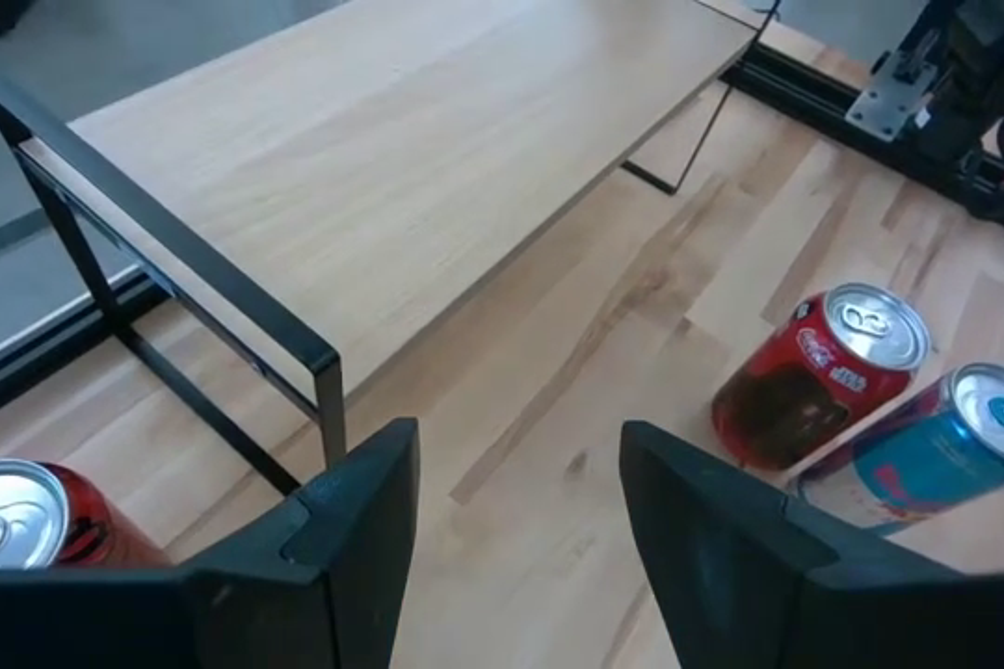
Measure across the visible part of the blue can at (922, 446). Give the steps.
Real size ≈ 5.3 cm
Opposite edges: (905, 403), (948, 508)
Size in the image = sqrt((948 - 905)^2 + (508 - 403)^2) = 113 px
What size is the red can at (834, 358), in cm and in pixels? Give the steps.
Real size ≈ 12.6 cm
Opposite edges: (720, 435), (910, 308)
Size in the image = sqrt((910 - 720)^2 + (435 - 308)^2) = 229 px
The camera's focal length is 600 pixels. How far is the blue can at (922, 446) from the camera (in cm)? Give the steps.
Depth = focal length * real size / size in the image = 600 * 5.3 / 113 = 28.1 cm
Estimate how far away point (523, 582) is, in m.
0.328
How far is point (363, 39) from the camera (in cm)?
34.5
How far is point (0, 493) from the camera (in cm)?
20.5
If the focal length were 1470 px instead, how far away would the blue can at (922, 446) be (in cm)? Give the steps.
Depth = focal length * real size / size in the image = 1470 * 5.3 / 113 = 68.9 cm
